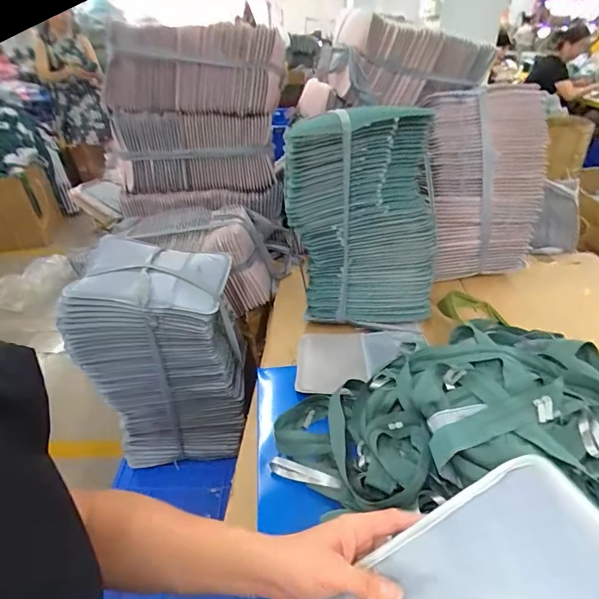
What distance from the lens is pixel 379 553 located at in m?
0.369

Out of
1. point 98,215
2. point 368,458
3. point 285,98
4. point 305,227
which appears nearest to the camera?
point 368,458

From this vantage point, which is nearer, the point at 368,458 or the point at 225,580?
the point at 225,580

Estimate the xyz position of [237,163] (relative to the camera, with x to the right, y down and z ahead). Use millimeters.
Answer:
(-185, -408, 1160)

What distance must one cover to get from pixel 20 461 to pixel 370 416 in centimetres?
47.1

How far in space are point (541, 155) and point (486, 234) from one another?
22.4cm

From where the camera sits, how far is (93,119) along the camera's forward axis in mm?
2383

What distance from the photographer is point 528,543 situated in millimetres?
348

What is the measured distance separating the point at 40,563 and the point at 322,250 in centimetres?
71.8

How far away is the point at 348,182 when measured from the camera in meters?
0.799

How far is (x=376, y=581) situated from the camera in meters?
0.346

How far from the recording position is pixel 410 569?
35.2 cm

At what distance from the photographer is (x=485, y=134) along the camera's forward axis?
0.951 metres

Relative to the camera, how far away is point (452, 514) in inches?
14.71

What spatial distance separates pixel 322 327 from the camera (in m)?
0.936

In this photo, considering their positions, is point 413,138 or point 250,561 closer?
point 250,561

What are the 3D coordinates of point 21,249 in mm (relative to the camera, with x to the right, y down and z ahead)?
(-1637, -297, 2271)

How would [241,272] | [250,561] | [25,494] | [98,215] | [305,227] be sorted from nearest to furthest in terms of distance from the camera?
1. [25,494]
2. [250,561]
3. [305,227]
4. [241,272]
5. [98,215]

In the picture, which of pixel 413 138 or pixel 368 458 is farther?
pixel 413 138

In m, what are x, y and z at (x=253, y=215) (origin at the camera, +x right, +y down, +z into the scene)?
(-0.143, -0.258, 1.185)

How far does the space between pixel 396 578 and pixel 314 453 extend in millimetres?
266

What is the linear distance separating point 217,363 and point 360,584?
0.539m
